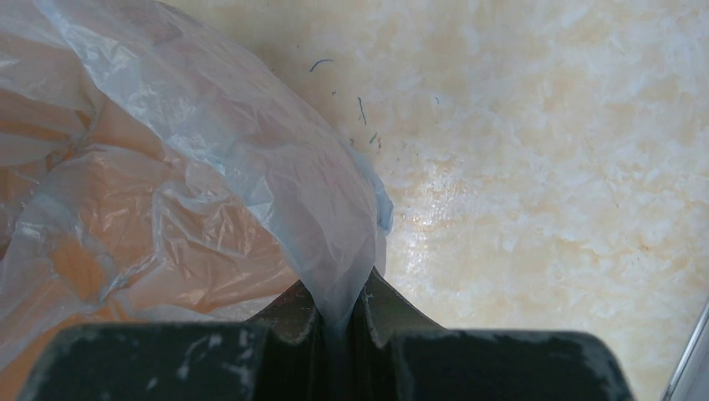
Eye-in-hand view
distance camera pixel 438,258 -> Roughly 35 cm.
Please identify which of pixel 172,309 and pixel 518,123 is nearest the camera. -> Pixel 172,309.
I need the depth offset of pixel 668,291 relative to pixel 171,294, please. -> Roughly 9 cm.
